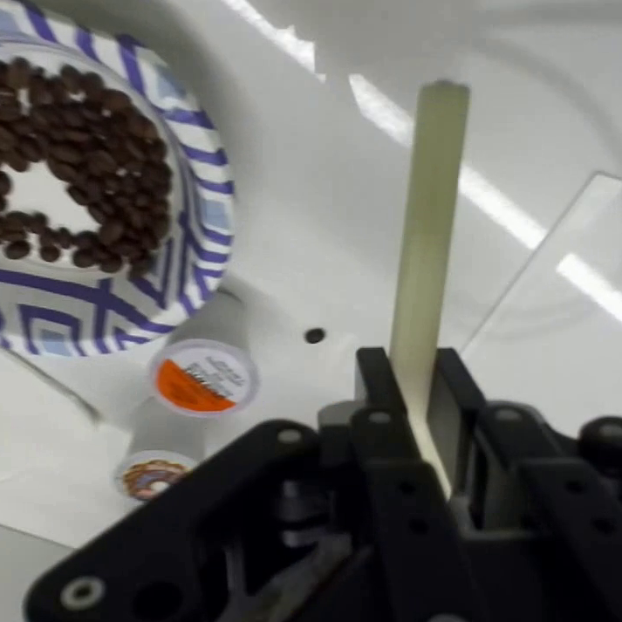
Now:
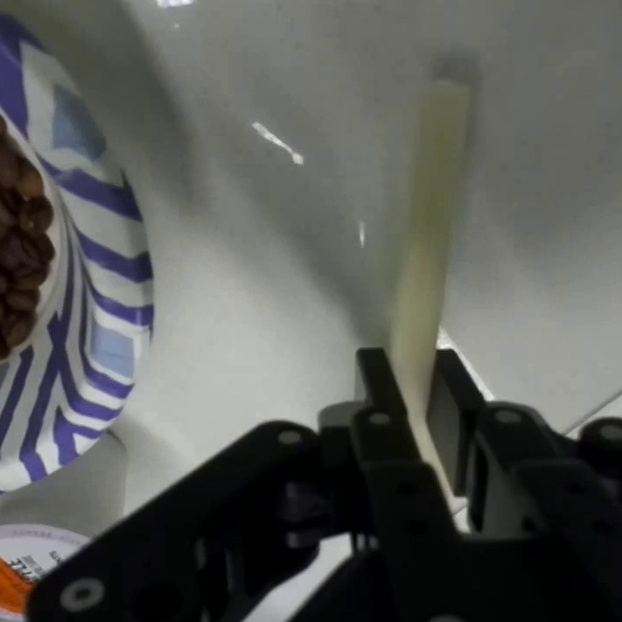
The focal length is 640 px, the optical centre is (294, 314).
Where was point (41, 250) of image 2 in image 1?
[165, 172]
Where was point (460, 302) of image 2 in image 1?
hidden
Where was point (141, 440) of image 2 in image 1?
[250, 292]
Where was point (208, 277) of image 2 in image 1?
[267, 170]
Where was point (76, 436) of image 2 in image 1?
[207, 278]
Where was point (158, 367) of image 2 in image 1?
[251, 242]
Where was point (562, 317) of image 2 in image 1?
[515, 143]
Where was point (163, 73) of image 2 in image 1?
[210, 45]
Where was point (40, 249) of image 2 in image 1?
[164, 171]
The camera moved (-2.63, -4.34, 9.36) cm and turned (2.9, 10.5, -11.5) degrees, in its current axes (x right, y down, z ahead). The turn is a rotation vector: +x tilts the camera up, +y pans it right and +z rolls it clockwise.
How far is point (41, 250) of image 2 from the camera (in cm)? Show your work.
In image 1: (165, 172)
Lens distortion: small
Corrected for the turn = (165, 172) rotated by (-2.9, -10.5, 11.5) degrees = (70, 163)
Shift in y = 163 - 250 = -87 px
Pixels from centre = 163 - 314 = -151 px
Depth = (focal length * move down - pixels from centre * move ahead) / shift = (640 * (-4.34) - (-151) * 9.36) / (-87) = (-2777.6 - (-1413.36)) / (-87) = -1364.24 / (-87) = 15.7 cm
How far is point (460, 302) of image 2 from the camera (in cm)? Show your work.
In image 1: hidden, so can't triangulate
Estimated depth ~ 18.4 cm
